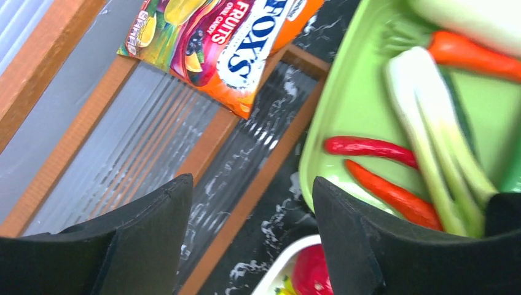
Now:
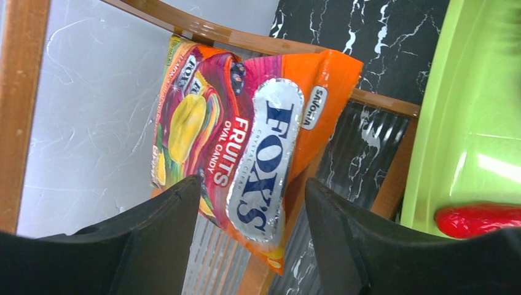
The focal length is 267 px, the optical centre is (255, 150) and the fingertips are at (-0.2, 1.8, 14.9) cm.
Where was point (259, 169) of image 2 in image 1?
[252, 35]
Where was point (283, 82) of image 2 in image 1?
out of view
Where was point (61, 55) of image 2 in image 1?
out of view
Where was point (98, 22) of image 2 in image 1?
out of view
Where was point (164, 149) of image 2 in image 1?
[158, 13]
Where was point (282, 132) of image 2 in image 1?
[276, 13]
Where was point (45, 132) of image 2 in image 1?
out of view
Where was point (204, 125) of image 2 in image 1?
[208, 1]
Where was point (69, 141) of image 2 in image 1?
out of view
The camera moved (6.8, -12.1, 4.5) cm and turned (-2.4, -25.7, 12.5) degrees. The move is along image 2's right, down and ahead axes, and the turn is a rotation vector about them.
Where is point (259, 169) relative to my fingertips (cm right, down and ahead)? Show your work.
Same point in image 1: (252, 35)
Lens distortion: small
Corrected for the turn = (252, 35) rotated by (2.4, 25.7, -12.5) degrees = (349, 1)
Parallax in y = 1 − 169 = -168 px
Pixels from centre = 1 − 150 = -149 px
Depth = (focal length × move down − pixels from centre × move ahead) / parallax = (267 × (-12.1) − (-149) × 4.5) / (-168) = (-3230.7 − (-670.5)) / (-168) = -2560.2 / (-168) = 15.2 cm
Right of the camera = (x − centre x) × depth / focal length = (259 − 255) × 15.2 / 267 = 0.2 cm
Down from the camera = (y − centre y) × depth / focal length = (169 − 150) × 15.2 / 267 = 1.1 cm
Offset = (right, down, depth) − fingertips = (0.2, 1.1, 15.2) − (-0.2, 1.8, 14.9) = (0.4, -0.7, 0.3) cm
Would the fingertips close on that exact spot? maybe
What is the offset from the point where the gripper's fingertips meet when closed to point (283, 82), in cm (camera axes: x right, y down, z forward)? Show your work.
Same point in image 1: out of view, so can't triangulate
Depth ≈ 14.0 cm
Right of the camera = (x − centre x) × depth / focal length = (283 − 255) × 14.0 / 267 = 1.5 cm
Down from the camera = (y − centre y) × depth / focal length = (82 − 150) × 14.0 / 267 = -3.6 cm
Offset = (right, down, depth) − fingertips = (1.5, -3.6, 14.0) − (-0.2, 1.8, 14.9) = (1.7, -5.4, -0.9) cm
Would the fingertips close on that exact spot? no
